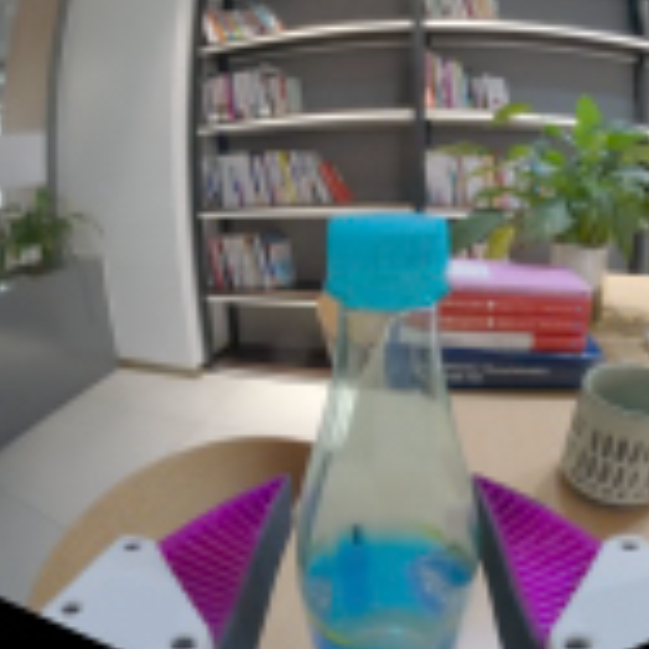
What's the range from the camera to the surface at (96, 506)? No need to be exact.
about 35 centimeters
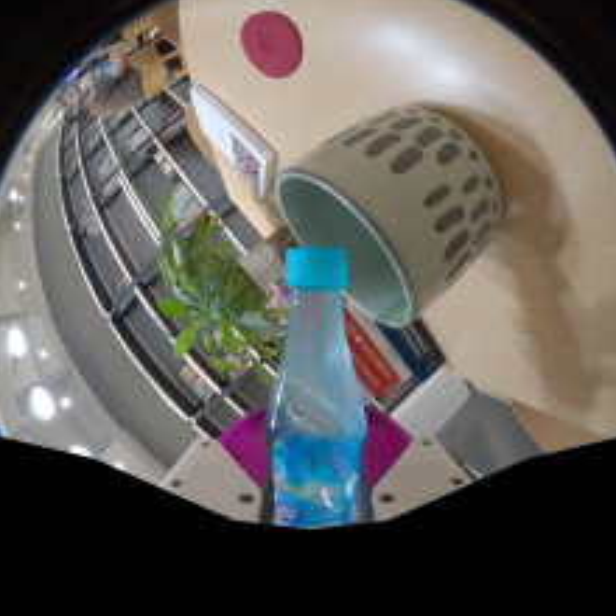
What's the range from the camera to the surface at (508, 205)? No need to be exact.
about 9 centimeters
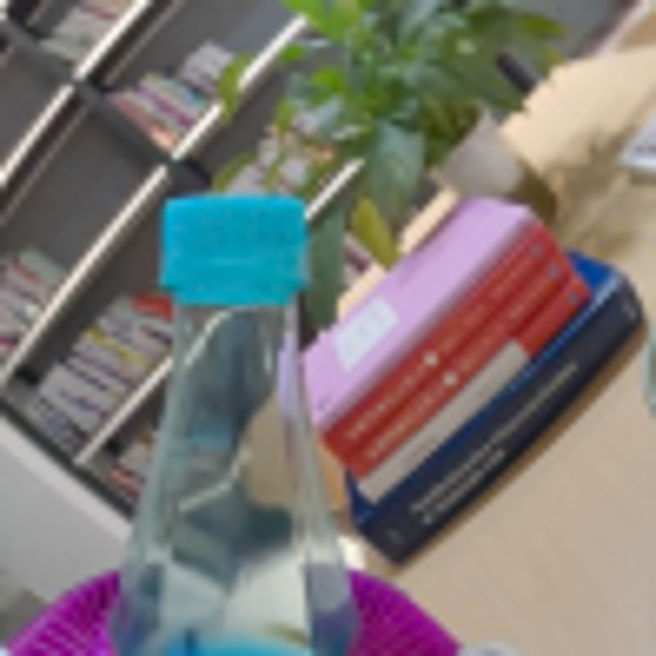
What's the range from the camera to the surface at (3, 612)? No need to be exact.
about 190 centimeters
